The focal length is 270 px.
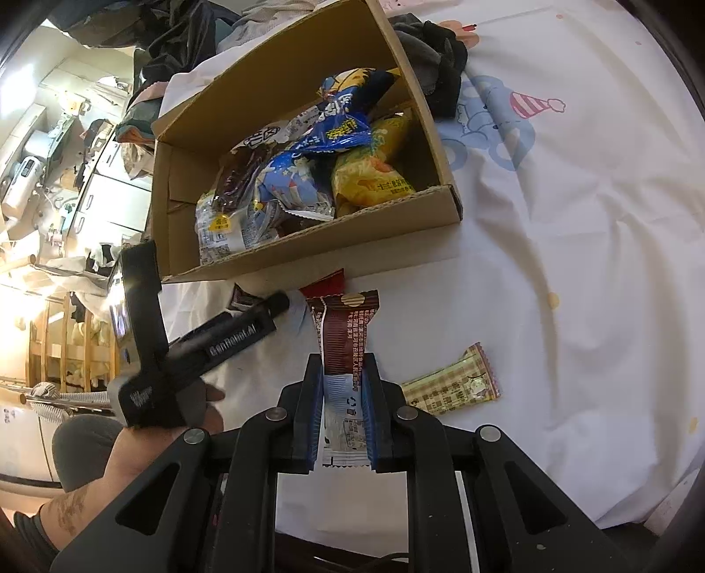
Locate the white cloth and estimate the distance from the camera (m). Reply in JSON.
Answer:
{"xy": [573, 273], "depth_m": 0.125}

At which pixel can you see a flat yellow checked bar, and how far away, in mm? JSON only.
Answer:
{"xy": [452, 388], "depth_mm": 153}

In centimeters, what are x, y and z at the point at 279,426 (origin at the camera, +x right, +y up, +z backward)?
(-1.8, -3.9, -7.2)

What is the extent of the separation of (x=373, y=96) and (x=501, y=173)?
0.109 m

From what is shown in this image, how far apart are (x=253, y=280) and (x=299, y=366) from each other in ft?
0.357

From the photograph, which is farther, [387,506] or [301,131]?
[301,131]

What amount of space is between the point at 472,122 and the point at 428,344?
0.195 metres

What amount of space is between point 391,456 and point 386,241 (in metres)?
0.171

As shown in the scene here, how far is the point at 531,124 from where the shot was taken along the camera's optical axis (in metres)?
0.145

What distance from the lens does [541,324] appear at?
135mm

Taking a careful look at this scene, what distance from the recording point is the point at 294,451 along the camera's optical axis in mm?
65

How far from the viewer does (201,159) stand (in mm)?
294

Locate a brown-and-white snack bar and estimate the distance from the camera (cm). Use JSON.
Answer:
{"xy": [343, 335], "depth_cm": 11.7}

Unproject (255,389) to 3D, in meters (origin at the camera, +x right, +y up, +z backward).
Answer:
(-0.088, -0.098, -0.256)

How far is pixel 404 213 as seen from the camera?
138mm

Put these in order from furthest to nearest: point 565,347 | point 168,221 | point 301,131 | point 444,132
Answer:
point 168,221, point 301,131, point 444,132, point 565,347

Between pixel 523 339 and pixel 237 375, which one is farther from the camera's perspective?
pixel 237 375

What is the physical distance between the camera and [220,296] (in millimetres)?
310

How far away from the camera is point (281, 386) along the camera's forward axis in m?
0.240

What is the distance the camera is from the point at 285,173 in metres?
0.189
